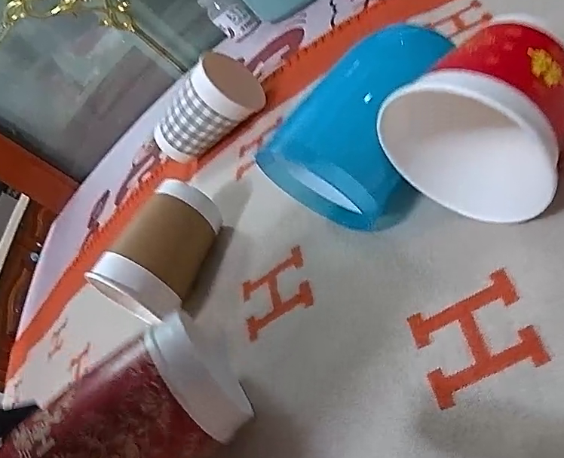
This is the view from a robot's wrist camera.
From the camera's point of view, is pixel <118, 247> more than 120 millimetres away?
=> yes
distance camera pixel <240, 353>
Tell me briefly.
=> It's roughly 255 millimetres from the lens.
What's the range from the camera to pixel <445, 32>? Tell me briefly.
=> 303 millimetres.
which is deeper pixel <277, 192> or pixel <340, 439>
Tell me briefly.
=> It would be pixel <277, 192>.
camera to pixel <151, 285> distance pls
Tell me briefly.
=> Maybe 282 millimetres.
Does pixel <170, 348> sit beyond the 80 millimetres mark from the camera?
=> yes
